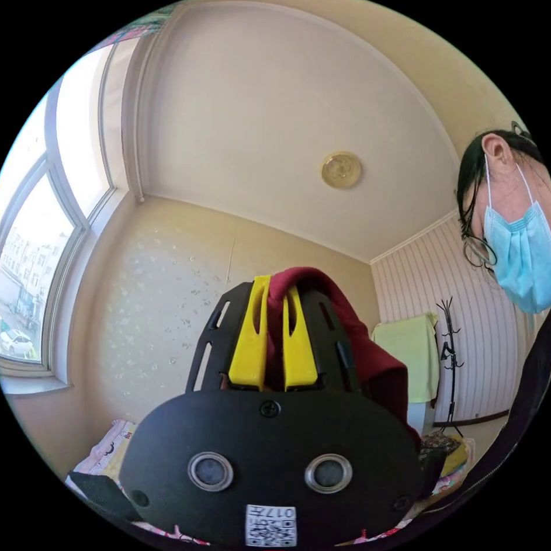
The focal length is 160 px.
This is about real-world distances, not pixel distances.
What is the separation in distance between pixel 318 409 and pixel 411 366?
286.8cm

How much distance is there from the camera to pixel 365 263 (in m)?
3.06

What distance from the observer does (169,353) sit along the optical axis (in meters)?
1.27

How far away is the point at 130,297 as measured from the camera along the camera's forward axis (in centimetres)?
131.8

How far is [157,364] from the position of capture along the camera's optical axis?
1.17 meters

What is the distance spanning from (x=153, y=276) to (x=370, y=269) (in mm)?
3666

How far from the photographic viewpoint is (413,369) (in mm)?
1627

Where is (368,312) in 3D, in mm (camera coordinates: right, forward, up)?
(1653, 2586, -651)

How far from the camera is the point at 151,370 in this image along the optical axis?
3.695ft

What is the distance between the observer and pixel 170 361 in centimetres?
124.4

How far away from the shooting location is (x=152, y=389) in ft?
3.44

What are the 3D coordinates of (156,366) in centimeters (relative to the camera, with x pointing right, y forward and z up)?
(-112.4, 116.4, -84.5)

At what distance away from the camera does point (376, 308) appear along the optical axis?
2717 mm

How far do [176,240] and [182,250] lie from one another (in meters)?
0.17

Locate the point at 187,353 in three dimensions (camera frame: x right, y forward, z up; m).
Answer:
(-0.854, 1.356, -0.744)

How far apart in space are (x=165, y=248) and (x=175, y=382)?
58.12 inches

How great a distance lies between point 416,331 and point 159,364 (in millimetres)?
3362
